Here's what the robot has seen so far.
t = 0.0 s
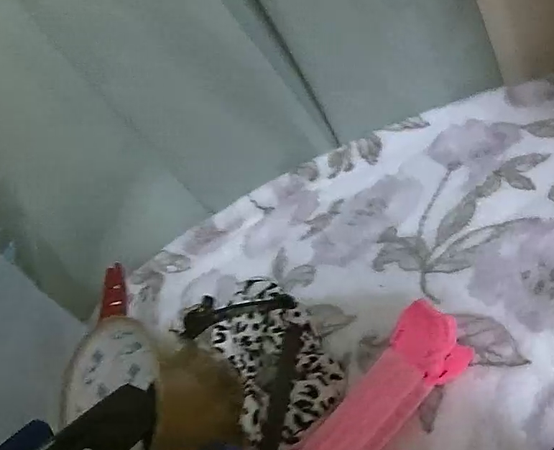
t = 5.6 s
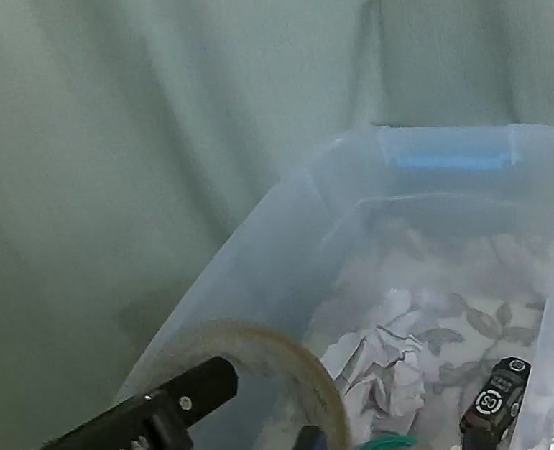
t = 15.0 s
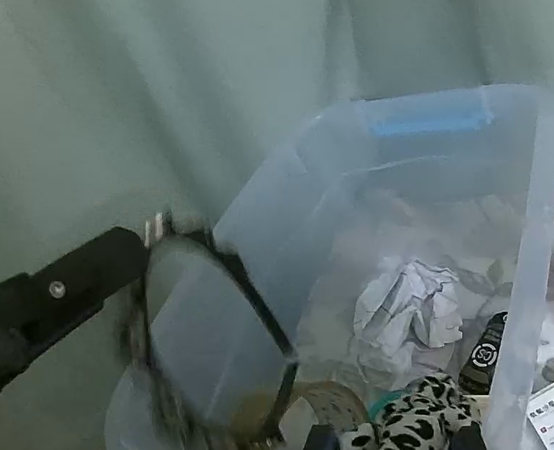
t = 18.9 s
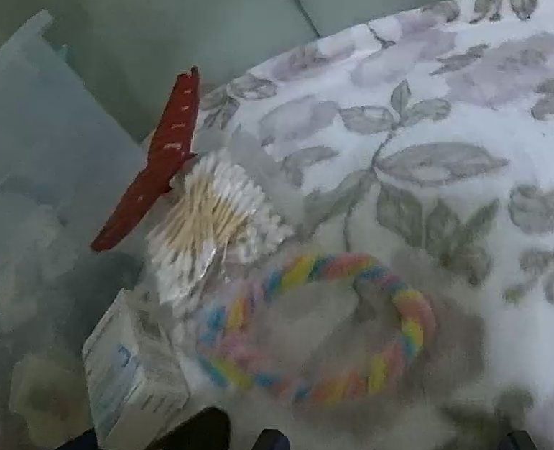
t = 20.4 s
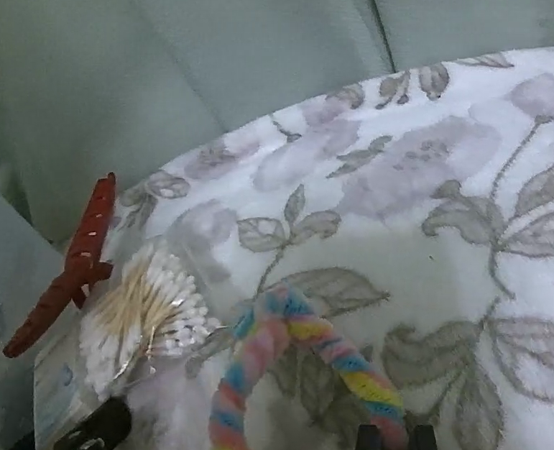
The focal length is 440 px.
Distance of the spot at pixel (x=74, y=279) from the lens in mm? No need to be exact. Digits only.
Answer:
232
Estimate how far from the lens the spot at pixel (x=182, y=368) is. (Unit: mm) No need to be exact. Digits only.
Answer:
194
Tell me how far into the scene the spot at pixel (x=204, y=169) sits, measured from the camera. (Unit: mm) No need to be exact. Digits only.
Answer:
304
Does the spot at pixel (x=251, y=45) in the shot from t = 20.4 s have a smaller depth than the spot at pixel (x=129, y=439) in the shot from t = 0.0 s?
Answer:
Nope
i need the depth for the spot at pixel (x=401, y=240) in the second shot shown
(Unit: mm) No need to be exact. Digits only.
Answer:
405
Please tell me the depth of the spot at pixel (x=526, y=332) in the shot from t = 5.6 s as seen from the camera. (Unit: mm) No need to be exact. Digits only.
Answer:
314
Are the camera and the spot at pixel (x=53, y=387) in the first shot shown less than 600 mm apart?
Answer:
Yep
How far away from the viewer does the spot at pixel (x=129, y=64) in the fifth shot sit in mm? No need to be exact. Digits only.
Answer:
279
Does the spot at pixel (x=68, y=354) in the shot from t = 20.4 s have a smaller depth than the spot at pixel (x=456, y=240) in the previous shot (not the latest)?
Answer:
Nope
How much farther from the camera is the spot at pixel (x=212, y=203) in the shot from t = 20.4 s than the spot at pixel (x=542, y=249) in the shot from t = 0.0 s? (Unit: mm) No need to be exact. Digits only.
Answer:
100
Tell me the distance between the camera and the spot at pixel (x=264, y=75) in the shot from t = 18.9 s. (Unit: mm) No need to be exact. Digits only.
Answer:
323
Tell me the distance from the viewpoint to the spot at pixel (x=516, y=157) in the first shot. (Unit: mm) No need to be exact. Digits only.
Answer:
229
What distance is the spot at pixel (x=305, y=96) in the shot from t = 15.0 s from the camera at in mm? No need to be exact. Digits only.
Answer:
386
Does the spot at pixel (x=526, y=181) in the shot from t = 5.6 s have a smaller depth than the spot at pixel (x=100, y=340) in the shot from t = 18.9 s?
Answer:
Nope
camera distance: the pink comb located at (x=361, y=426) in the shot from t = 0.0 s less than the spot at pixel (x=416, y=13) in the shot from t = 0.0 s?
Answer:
Yep
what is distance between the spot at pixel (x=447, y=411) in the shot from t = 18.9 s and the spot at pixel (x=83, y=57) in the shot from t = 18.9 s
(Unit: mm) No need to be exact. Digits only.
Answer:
350
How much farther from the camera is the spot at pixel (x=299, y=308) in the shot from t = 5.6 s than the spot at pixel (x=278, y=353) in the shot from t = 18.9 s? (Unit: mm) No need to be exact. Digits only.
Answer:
174
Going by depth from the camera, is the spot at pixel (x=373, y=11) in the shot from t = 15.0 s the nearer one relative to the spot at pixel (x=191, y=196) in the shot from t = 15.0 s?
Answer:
Yep
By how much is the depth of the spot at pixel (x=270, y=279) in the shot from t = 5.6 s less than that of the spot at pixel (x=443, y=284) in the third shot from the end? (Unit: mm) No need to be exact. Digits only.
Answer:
59
